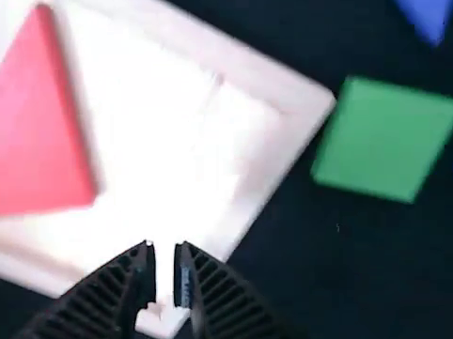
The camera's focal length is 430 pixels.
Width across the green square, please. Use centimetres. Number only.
3.8

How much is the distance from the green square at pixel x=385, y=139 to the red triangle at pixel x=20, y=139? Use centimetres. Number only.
12.4

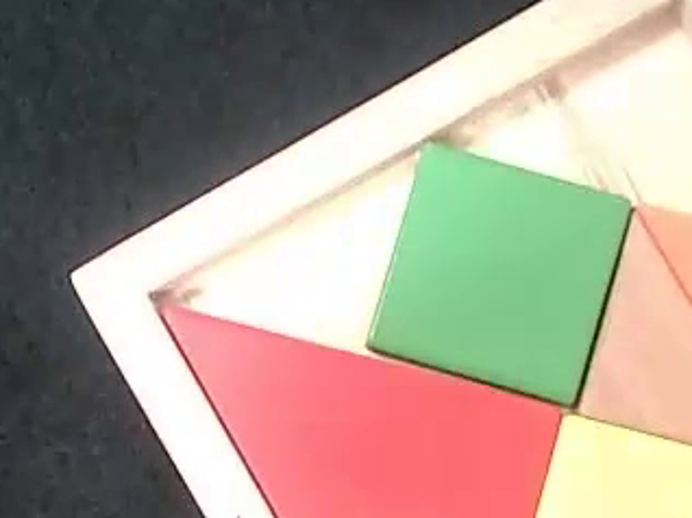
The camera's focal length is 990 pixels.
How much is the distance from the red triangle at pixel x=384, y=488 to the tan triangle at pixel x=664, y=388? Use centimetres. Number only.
4.8

